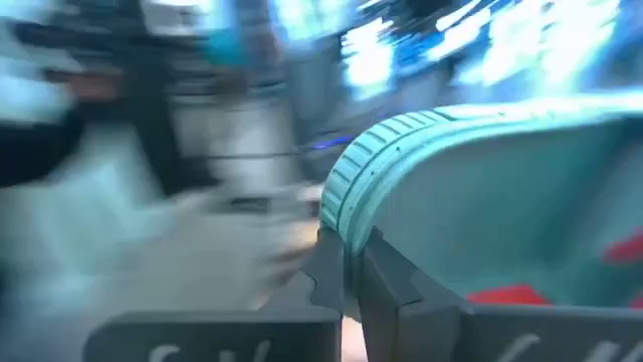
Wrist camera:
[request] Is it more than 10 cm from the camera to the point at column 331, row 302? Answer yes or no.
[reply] No
